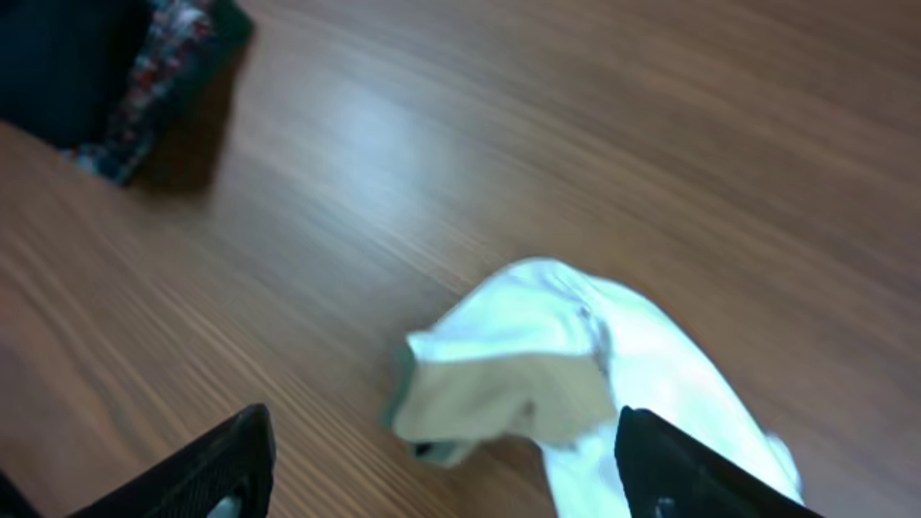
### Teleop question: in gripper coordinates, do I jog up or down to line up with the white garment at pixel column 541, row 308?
Down.

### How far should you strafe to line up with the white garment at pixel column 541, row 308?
Right 5.4 cm.

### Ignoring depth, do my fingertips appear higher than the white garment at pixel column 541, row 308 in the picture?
No.

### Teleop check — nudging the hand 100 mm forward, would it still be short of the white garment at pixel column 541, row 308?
Yes.

